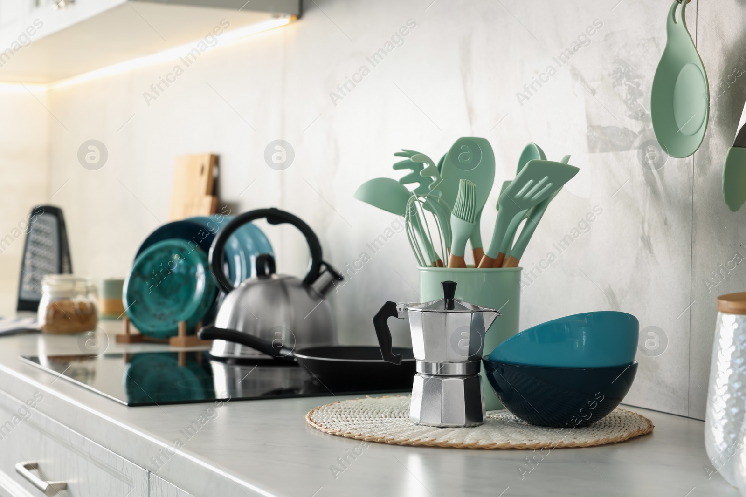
Let me check the distance from the stainless steel kettle seen at column 274, row 296 to the dark blue bowl seen at column 559, row 391. (in m)
=> About 0.72 metres apart.
How far would I have to move to get from the teal bowl seen at column 574, row 342 to the round woven placemat seen at column 485, row 434 in a straight line? (in m)
=> It comes to 0.14 metres.
Does the teal bowl seen at column 574, row 342 lie farther from the camera than point column 292, row 31? True or false?
=> False
Report the depth value at the black frying pan. (in m)
=> It's about 1.64 metres away.
How far away does the round woven placemat sit from the point where this was shot? (in m)
=> Roughly 1.33 metres.
